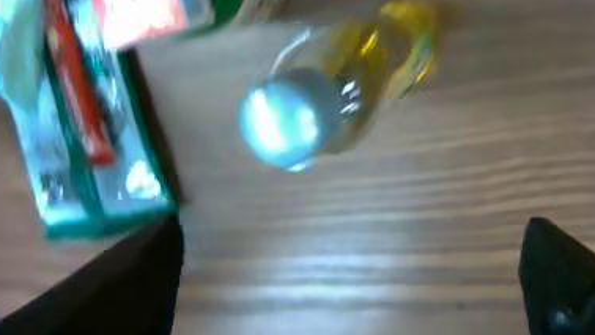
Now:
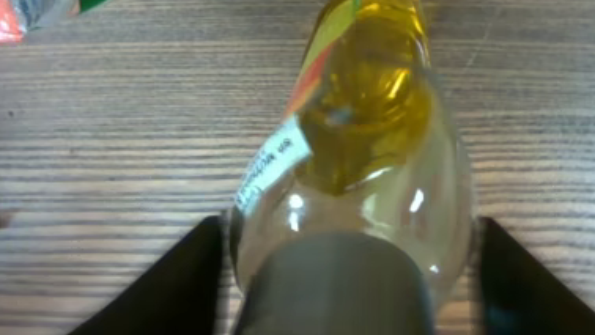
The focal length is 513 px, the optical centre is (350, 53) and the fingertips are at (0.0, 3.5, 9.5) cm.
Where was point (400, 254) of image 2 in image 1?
[326, 77]
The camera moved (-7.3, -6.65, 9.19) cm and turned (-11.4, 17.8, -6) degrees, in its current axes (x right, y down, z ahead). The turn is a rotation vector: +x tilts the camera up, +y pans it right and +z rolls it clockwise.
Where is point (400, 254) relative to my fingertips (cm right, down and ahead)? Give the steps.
Match in image 1: (326, 77)
Lens distortion: small
Without the rotation = (326, 77) rotated by (11.4, -17.8, 6) degrees = (160, -40)
Parallax in y = -40 - 254 = -294 px
Pixels from centre = -40 - 53 = -93 px
Depth = (focal length × move down - pixels from centre × move ahead) / parallax = (513 × (-6.65) - (-93) × 9.19) / (-294) = (-3411.45 - (-854.67)) / (-294) = -2556.78 / (-294) = 8.7 cm
Right of the camera = (x - centre x) × depth / focal length = (400 - 350) × 8.7 / 513 = 0.8 cm
Down from the camera = (y - centre y) × depth / focal length = (254 - 53) × 8.7 / 513 = 3.4 cm
Offset = (right, down, depth) - fingertips = (0.8, 3.4, 8.7) - (0.0, 3.5, 9.5) = (0.8, -0.1, -0.8) cm
Would closing now pinch that exact spot? yes
